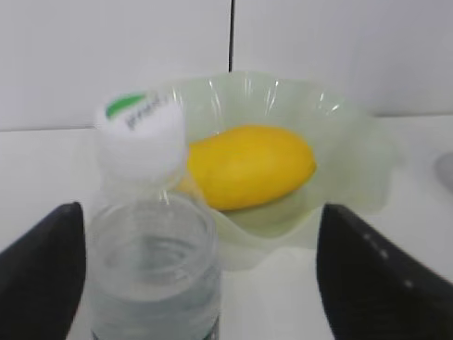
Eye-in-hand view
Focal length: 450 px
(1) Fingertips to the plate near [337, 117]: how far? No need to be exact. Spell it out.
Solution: thirty centimetres
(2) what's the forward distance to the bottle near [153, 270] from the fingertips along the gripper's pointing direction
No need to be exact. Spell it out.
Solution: four centimetres
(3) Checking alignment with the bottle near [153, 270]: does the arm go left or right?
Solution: left
